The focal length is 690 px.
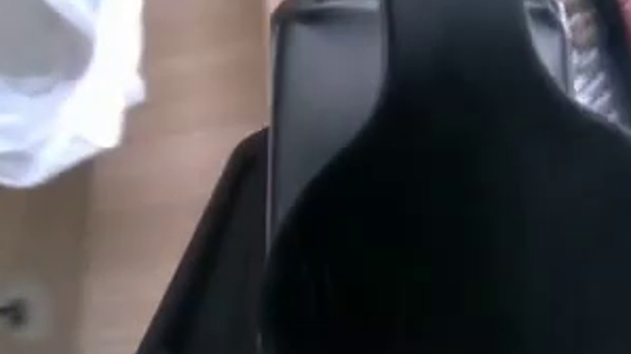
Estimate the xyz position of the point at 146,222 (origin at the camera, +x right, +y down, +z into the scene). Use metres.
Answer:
(-0.150, 0.040, 0.612)

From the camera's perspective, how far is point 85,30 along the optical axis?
0.463 m

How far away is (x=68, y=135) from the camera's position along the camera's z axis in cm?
42.5

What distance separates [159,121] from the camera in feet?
2.170

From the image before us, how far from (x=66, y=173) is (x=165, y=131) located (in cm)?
10.1

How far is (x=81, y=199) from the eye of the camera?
2.091 feet

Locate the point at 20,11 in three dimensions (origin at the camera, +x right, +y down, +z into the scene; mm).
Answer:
(-213, -120, 499)

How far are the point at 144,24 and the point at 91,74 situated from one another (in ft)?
0.975

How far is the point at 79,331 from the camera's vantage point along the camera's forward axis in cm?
57.5

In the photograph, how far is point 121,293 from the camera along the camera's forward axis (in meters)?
0.584

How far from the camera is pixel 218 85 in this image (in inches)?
26.17

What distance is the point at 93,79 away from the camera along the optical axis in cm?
44.0

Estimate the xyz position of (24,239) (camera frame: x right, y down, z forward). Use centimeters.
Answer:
(-24.6, 5.2, 58.1)

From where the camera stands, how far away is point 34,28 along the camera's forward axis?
19.75 inches
